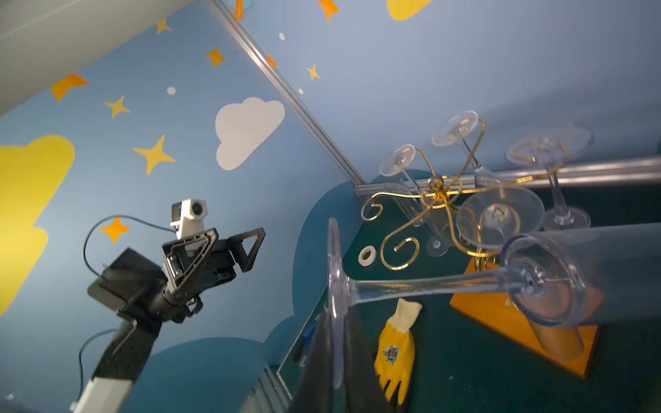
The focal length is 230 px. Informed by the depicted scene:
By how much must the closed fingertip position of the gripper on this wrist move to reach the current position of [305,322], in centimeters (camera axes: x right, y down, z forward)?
(-9.9, 41.8, 80.4)

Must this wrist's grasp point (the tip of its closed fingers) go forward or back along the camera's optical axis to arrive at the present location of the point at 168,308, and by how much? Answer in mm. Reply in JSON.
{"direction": "forward", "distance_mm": 275}

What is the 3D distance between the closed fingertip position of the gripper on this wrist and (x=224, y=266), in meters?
0.350

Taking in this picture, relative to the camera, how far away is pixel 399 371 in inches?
19.42

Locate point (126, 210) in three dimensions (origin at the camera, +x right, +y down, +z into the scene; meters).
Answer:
(-0.564, 0.045, 0.638)

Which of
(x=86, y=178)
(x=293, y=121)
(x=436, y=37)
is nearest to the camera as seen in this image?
(x=436, y=37)

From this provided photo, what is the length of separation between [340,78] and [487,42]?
380 millimetres

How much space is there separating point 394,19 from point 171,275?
2.022 ft

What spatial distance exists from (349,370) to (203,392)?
0.927 metres

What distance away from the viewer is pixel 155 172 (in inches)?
26.51

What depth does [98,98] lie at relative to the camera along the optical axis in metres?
0.614

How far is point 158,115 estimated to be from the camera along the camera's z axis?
68.1cm

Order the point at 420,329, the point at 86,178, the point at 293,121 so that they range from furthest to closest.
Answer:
the point at 293,121 → the point at 86,178 → the point at 420,329

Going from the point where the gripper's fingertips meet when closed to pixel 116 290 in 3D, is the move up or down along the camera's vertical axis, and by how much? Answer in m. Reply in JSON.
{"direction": "down", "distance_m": 0.088}

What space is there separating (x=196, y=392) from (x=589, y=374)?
92.3 centimetres

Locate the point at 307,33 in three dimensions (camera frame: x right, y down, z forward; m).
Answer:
(-0.065, -0.413, 0.645)

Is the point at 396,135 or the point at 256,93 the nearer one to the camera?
the point at 396,135

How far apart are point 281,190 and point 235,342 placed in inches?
19.73

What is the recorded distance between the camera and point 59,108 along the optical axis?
57.7cm

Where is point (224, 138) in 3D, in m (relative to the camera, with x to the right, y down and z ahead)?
(-0.355, -0.169, 0.774)

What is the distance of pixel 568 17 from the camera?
35.0 cm

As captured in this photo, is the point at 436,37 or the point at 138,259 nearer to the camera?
the point at 138,259

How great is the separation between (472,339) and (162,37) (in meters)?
1.082

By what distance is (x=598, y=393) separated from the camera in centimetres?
32.5

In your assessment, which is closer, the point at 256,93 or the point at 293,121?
the point at 256,93

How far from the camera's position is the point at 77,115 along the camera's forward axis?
1.944 ft

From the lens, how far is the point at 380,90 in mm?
648
